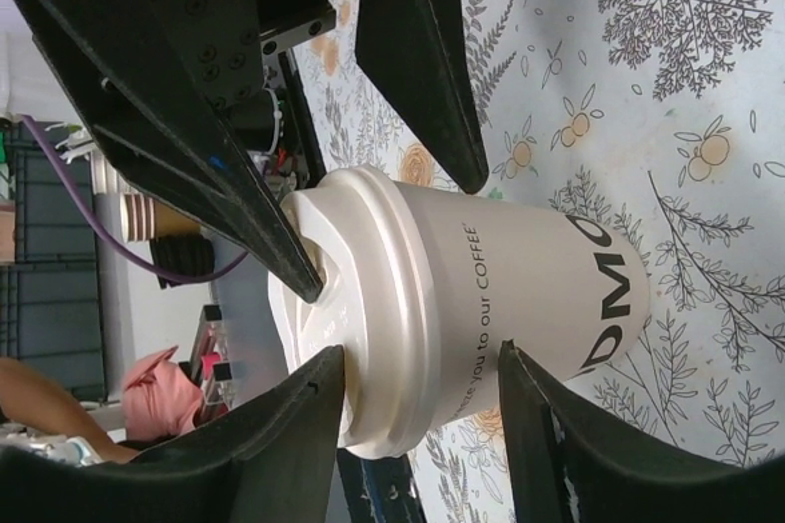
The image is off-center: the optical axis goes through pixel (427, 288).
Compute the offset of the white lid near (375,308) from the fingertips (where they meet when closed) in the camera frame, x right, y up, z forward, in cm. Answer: (-1.1, 1.4, -2.3)
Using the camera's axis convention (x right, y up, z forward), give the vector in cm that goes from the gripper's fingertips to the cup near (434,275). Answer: (0.3, 2.2, -1.6)
